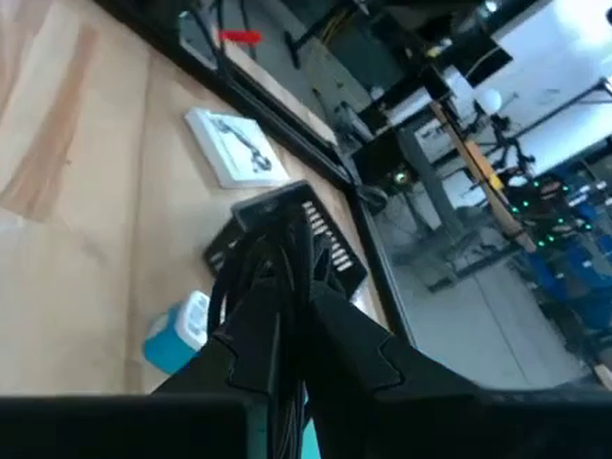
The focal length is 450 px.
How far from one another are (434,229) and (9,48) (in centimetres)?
361.9

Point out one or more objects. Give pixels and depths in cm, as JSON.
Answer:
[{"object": "coil", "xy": [294, 258], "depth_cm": 10.6}]

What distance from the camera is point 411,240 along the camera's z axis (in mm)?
3821

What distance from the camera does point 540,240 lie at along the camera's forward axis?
12.081ft

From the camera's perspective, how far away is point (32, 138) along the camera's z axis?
0.865 feet

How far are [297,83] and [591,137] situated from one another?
277.7cm

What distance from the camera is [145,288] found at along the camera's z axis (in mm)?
277

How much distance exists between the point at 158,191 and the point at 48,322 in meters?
0.146

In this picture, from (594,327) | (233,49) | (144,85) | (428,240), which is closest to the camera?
(144,85)

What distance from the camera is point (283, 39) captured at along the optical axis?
4.262 meters

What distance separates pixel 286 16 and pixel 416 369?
5.156 m

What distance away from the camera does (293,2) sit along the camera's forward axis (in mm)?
4606

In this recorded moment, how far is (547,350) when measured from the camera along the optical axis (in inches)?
219.65

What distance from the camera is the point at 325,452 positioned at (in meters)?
0.084

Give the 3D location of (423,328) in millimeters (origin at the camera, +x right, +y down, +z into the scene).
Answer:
(788, 675, 3206)

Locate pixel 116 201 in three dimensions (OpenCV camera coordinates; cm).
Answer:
(-12.9, -1.9, 29.6)

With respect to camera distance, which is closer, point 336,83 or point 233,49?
point 233,49
